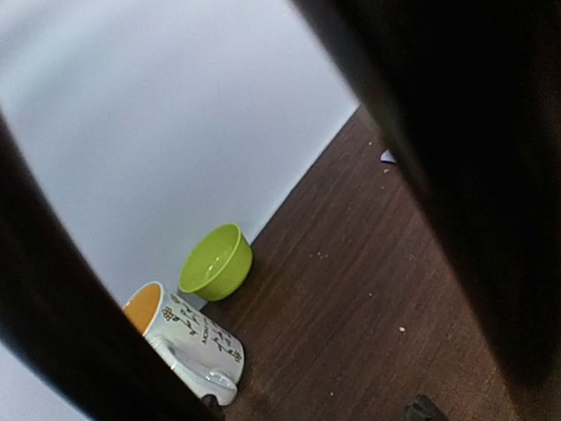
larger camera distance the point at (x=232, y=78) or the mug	the point at (x=232, y=78)
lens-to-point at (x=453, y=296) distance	25.3 cm
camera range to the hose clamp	not in the image
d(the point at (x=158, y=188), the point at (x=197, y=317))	21.5 cm
